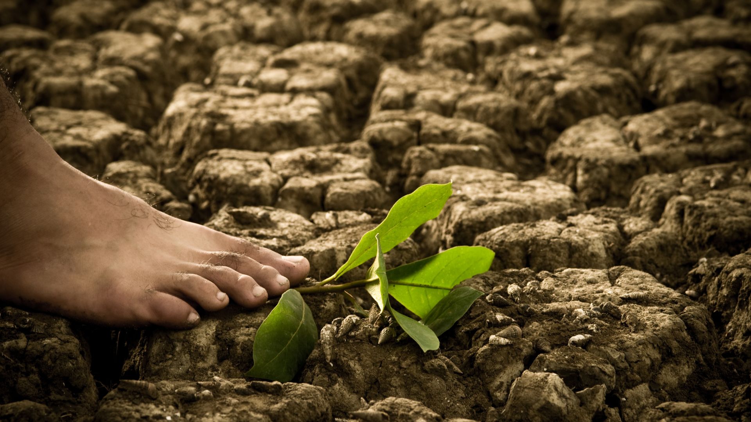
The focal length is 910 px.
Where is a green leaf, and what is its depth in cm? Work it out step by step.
Position in the image: (399, 223)
Endpoints: (326, 281), (449, 182)
Apparent size = √((449 - 326)² + (281 - 182)²) = 158 px
True size ≈ 8.6 cm
Distance = focal length × true size / apparent size = 910 × 8.6 / 158 = 49.5 cm
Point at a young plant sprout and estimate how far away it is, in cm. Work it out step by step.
Position in the image: (383, 287)
Endpoints: (245, 374), (480, 246)
Apparent size = √((480 - 245)² + (374 - 246)²) = 268 px
True size ≈ 14.3 cm
Distance = focal length × true size / apparent size = 910 × 14.3 / 268 = 48.6 cm
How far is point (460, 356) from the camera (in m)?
0.47
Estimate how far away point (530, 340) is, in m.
0.46
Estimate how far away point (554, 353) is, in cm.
45.3
